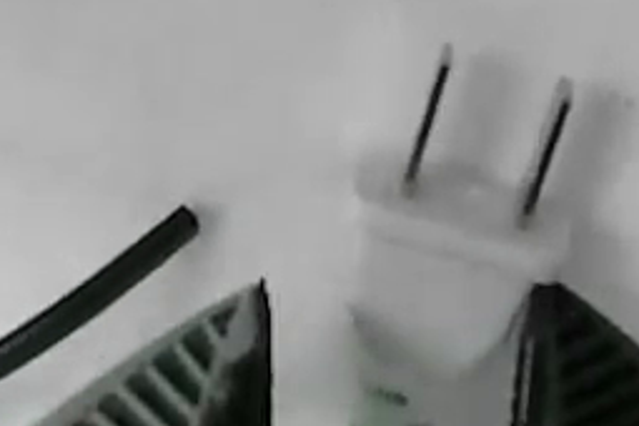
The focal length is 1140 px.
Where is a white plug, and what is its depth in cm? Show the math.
Pixel: (457, 241)
Edge pixels: (358, 267), (556, 275)
Apparent size = √((556 - 358)² + (275 - 267)²) = 198 px
Actual size ≈ 2.3 cm
Distance from the camera = focal length · actual size / apparent size = 1140 · 2.3 / 198 = 13.2 cm
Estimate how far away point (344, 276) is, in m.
0.14
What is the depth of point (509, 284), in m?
0.13
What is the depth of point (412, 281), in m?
0.13
